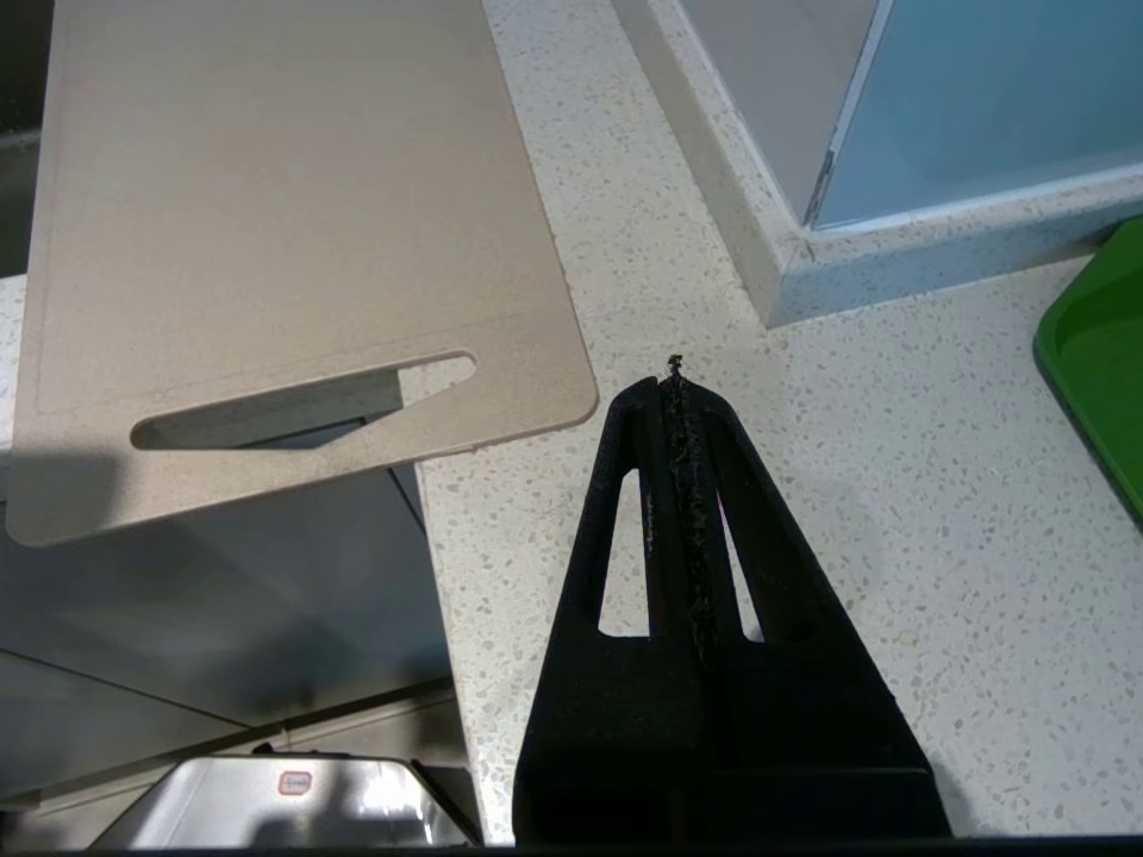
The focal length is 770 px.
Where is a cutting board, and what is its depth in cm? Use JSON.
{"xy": [294, 237], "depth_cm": 36.4}
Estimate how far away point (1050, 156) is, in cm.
35.9
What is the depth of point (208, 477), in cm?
32.8
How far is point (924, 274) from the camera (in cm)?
37.3
